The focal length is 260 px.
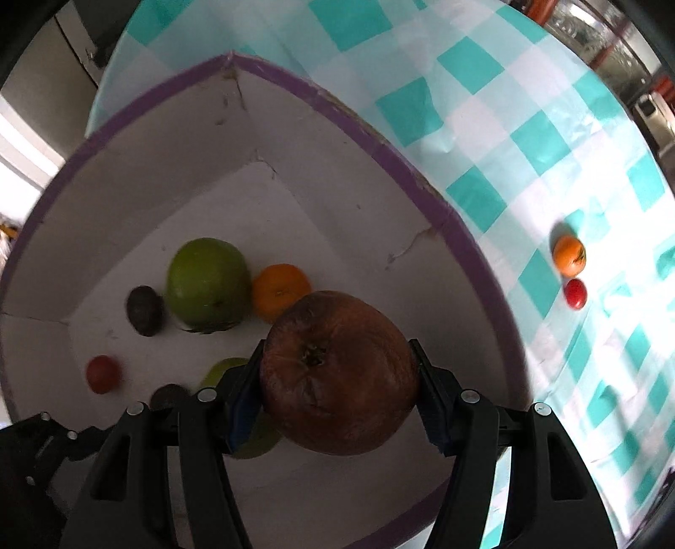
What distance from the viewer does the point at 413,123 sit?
0.210 metres

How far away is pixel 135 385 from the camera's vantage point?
164 mm

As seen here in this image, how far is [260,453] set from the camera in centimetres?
12.6

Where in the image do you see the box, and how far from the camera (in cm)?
[295,139], 14.0 cm

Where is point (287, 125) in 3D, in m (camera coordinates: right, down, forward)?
(-0.031, -0.092, 0.133)

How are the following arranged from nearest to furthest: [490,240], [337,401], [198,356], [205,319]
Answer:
[337,401]
[205,319]
[198,356]
[490,240]

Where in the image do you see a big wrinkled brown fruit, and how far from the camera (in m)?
(339,372), 0.074 m

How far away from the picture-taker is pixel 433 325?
0.431 ft

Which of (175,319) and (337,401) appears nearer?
(337,401)

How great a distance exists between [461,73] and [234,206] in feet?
0.888

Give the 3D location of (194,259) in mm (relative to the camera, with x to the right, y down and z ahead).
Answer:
(-84, -12, 135)

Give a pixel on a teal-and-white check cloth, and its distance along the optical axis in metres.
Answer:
[527,139], 0.193 metres

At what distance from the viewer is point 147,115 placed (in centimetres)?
10.5

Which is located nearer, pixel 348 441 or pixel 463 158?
pixel 348 441

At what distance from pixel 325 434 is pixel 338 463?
0.111 meters

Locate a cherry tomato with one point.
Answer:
(574, 294)

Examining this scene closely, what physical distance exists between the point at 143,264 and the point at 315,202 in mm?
164

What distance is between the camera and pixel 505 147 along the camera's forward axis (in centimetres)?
21.0

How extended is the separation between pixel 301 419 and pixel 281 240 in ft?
0.487

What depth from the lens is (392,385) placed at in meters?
0.077

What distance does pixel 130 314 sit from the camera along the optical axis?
155 mm
